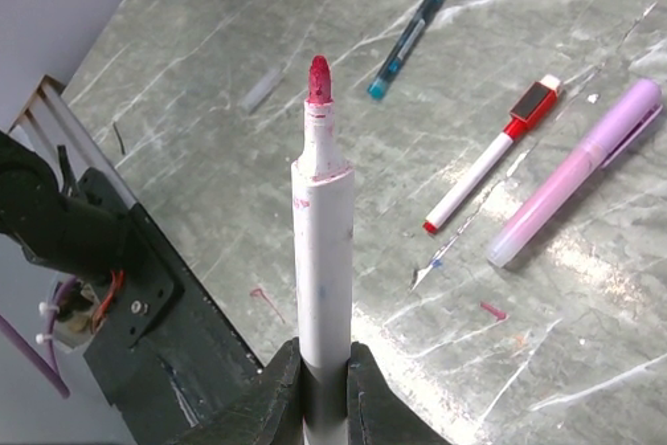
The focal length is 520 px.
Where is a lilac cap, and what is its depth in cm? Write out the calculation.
Position in the image: (635, 109)
Opposite edges: (599, 146), (658, 87)
Apparent size = √((658 − 599)² + (146 − 87)²) = 83 px
Actual size ≈ 3.9 cm
Depth = focal length × actual size ÷ apparent size = 520 × 3.9 ÷ 83 = 24.4 cm
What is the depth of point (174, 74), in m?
0.491
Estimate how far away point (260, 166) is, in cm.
40.5
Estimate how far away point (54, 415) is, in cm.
45.9
